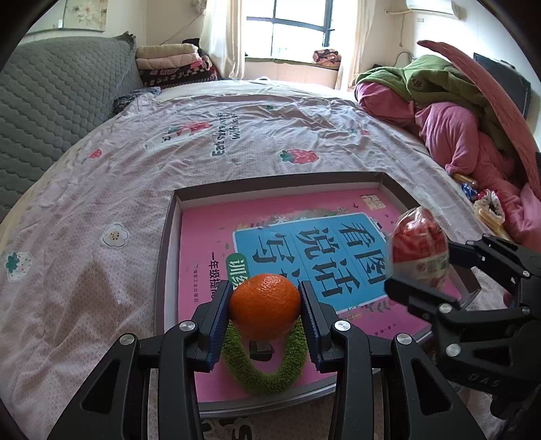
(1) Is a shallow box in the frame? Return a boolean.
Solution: true
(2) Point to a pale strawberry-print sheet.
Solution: [101, 203]
